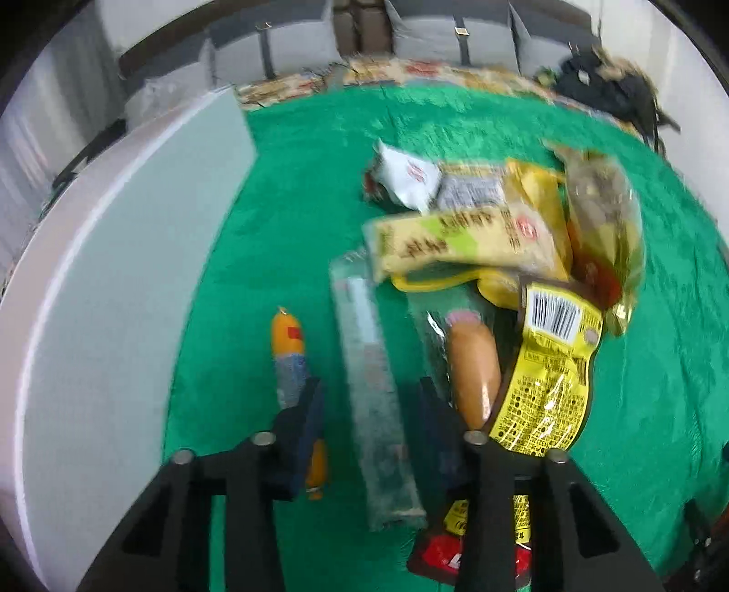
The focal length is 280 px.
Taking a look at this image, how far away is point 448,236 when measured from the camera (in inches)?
5.55

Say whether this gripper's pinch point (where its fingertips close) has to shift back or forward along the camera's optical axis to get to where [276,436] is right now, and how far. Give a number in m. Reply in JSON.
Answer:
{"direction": "back", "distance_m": 0.054}

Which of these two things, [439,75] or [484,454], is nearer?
[484,454]

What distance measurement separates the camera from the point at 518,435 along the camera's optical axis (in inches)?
4.06

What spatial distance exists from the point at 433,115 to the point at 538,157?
0.147 metres

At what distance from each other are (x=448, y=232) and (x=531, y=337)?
0.225 feet

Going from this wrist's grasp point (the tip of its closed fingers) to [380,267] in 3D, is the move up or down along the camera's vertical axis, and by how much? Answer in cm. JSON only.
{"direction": "up", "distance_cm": 5.9}

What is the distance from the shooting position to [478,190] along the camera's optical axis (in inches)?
6.71

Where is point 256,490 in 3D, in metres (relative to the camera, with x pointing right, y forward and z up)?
(-0.027, 0.054, -0.043)

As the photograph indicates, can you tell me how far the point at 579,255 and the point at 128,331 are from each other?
258 millimetres

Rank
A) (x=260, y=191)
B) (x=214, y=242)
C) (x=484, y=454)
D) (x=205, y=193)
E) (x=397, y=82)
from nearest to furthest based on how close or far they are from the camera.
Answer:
(x=484, y=454) → (x=205, y=193) → (x=214, y=242) → (x=260, y=191) → (x=397, y=82)

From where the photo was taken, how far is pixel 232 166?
8.35 inches

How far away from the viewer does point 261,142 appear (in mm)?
296

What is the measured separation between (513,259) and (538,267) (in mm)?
15

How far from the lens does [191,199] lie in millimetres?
160

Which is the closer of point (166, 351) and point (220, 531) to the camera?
point (220, 531)

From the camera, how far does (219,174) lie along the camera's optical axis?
19.3cm

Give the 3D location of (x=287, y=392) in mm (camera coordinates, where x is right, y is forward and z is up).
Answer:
(-40, 130, -39)

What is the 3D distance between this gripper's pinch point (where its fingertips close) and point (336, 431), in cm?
3.0

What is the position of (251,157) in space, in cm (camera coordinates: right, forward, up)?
(-12.6, 25.0, 16.6)

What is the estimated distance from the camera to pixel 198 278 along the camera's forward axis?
7.05 inches

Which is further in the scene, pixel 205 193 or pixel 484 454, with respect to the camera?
pixel 205 193

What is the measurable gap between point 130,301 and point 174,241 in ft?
0.182

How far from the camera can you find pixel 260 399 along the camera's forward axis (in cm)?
14.2

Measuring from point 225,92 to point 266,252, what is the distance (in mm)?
171

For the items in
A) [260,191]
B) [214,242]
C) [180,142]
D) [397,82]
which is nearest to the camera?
[180,142]

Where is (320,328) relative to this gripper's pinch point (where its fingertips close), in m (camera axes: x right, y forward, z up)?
(-0.028, 0.030, 0.026)
